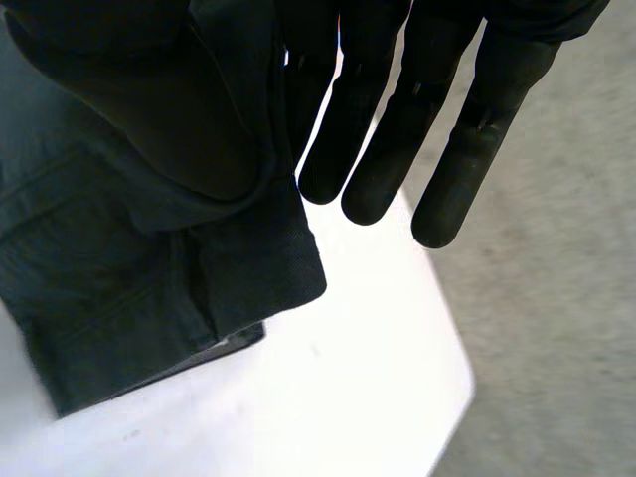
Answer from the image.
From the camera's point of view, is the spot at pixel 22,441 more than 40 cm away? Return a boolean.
False
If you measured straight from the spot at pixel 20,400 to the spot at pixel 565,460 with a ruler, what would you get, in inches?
~31.8 in
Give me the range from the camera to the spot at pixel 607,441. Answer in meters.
~0.630 m
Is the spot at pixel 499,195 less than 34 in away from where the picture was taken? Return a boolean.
True
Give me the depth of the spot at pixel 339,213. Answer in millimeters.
~564 mm
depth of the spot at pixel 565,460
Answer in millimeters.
~673 mm
